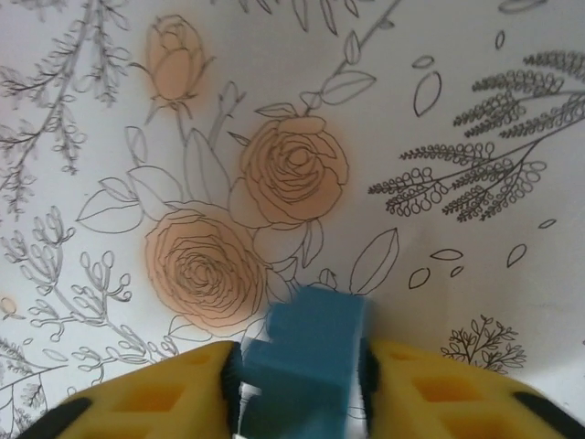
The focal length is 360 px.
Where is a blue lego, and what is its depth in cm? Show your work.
Location: (303, 369)
Endpoints: (246, 354), (353, 378)
Span in pixels = √((353 - 246)² + (378 - 354)²) = 110 px
True span ≈ 2.6 cm
Depth = focal length × true span / span in pixels = 360 × 2.6 / 110 = 8.5 cm
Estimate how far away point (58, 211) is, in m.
0.113
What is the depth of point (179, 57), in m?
0.086
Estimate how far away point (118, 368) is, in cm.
12.8
